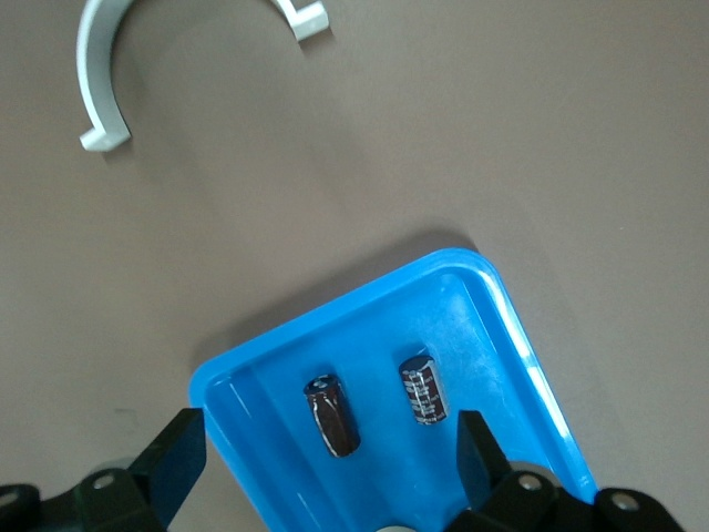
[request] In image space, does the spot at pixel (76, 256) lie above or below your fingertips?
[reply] In the image, the spot at pixel (76, 256) is above the fingertips.
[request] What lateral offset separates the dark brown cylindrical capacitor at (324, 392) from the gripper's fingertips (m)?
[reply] 0.017 m left.
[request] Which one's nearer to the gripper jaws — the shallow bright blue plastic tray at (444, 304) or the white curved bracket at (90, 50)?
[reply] The shallow bright blue plastic tray is nearer.
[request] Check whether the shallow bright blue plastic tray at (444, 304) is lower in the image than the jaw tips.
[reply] No.
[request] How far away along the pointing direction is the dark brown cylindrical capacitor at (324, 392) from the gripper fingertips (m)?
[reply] About 0.171 m, forward only.
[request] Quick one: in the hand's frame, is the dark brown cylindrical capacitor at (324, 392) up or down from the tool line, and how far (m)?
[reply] Go 0.049 m down.
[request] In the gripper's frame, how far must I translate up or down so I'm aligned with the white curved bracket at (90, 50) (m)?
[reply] The gripper should go 0.204 m up.
